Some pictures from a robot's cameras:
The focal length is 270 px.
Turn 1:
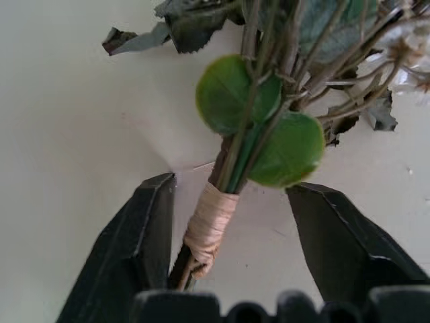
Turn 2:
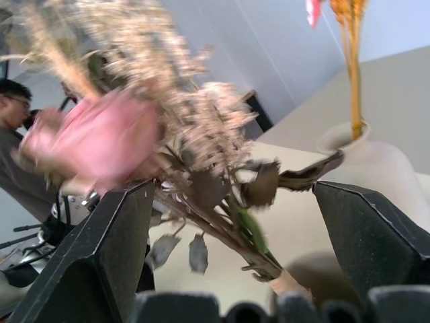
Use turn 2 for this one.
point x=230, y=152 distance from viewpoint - 0.143 metres
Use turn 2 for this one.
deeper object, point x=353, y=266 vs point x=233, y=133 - point x=233, y=133
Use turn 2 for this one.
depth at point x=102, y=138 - 0.110 metres
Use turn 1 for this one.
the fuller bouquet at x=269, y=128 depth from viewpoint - 0.077 metres
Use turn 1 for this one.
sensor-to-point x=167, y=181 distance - 0.094 metres
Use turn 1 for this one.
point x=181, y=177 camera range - 0.108 metres
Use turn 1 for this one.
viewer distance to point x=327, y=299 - 0.076 metres
